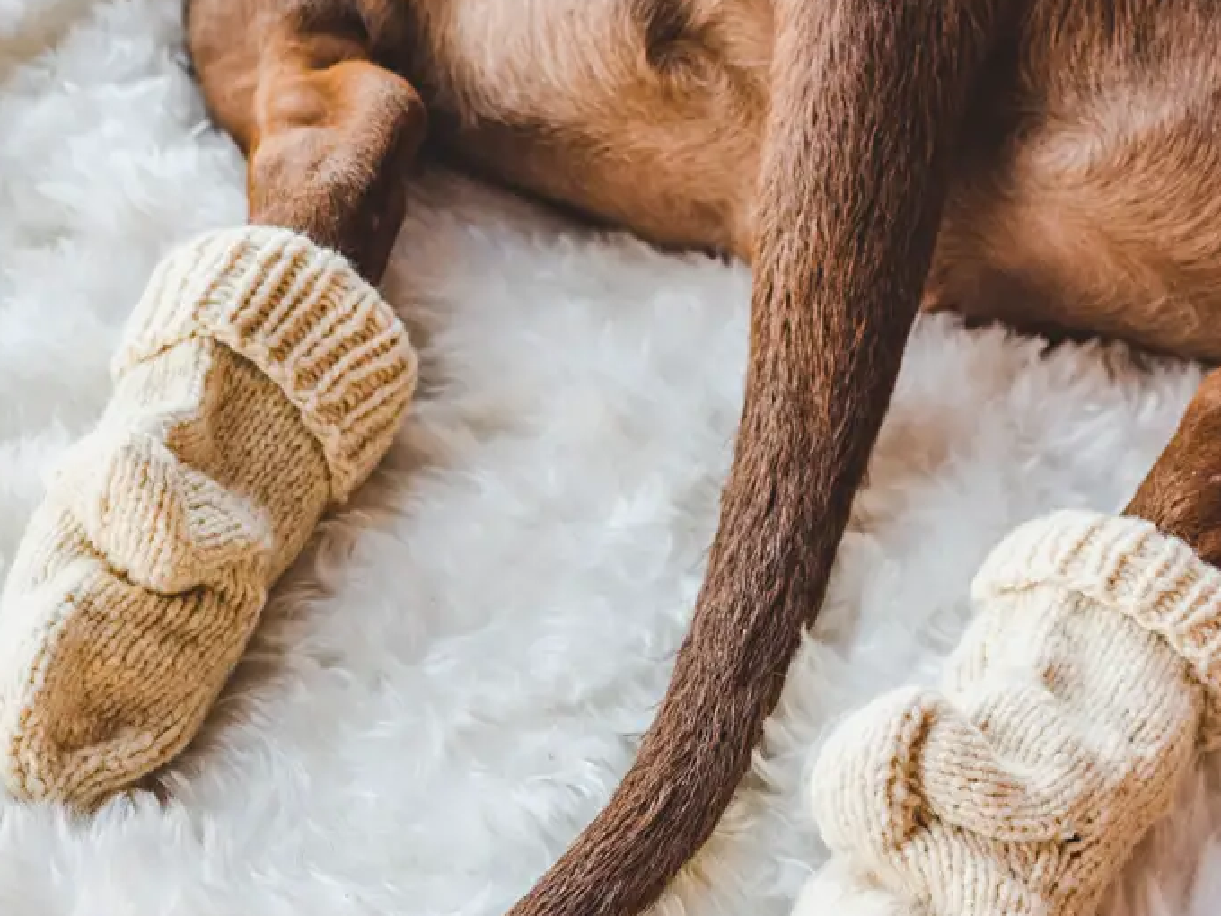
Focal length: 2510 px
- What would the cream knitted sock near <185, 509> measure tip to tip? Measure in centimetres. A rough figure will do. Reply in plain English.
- Around 13 cm, longest side.
